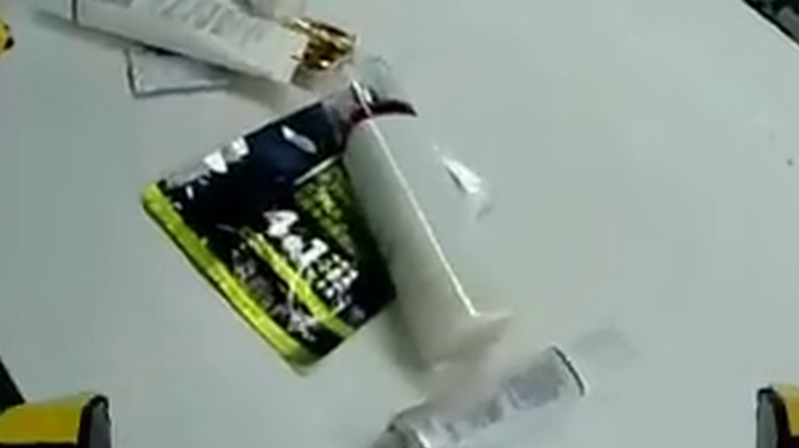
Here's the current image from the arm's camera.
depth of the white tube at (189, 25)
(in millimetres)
Looking through the camera, the white tube at (189, 25) is about 311 mm away.
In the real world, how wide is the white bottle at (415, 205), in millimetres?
The real width of the white bottle at (415, 205) is roughly 46 mm.
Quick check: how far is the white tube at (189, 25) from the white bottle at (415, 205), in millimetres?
The white bottle at (415, 205) lies at a distance from the white tube at (189, 25) of about 181 mm.
